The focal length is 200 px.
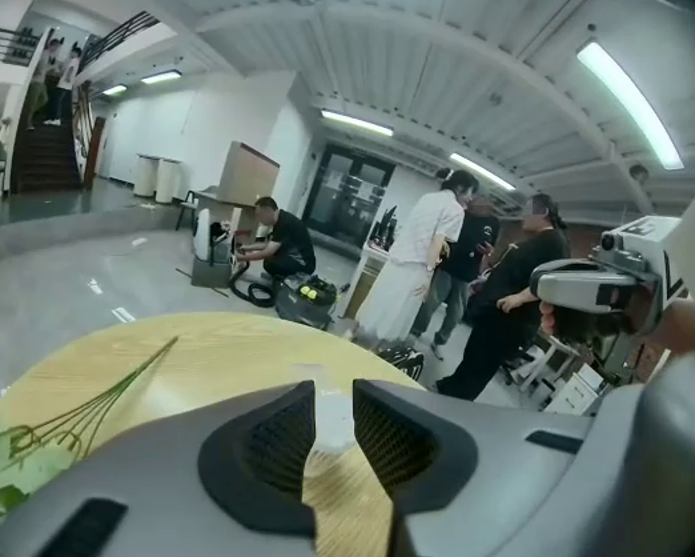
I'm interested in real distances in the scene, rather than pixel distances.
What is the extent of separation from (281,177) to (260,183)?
131.7cm

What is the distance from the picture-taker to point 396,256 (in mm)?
1382

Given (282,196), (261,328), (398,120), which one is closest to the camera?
(261,328)

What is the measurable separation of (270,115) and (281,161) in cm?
82.3

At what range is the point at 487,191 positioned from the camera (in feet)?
13.405

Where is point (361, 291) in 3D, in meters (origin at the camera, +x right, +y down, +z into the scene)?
(0.137, 0.123, 1.954)

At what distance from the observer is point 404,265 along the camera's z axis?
133.7cm

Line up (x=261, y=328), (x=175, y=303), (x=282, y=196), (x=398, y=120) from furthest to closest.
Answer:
(x=282, y=196), (x=398, y=120), (x=175, y=303), (x=261, y=328)

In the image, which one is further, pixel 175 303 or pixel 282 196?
pixel 282 196

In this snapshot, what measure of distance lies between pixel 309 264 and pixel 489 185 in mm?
4381

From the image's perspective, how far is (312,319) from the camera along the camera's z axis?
59.23 inches

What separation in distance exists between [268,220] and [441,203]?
1.473 m

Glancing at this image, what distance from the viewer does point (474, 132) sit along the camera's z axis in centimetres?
245.8

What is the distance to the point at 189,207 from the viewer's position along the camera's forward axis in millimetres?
2350

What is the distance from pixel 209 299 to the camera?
1.468 m

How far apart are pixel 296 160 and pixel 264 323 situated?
4.135 metres

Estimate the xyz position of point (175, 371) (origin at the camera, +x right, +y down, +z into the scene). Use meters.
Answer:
(-0.208, 0.113, 0.180)

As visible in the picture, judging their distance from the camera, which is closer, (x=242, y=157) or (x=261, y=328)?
(x=261, y=328)

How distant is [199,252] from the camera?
1.439 m

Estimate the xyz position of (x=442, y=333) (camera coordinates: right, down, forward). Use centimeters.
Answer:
(111.8, 63.6, 221.1)

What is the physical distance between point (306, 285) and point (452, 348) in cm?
207.1

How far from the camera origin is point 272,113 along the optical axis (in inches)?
95.30

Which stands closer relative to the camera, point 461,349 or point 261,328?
point 261,328
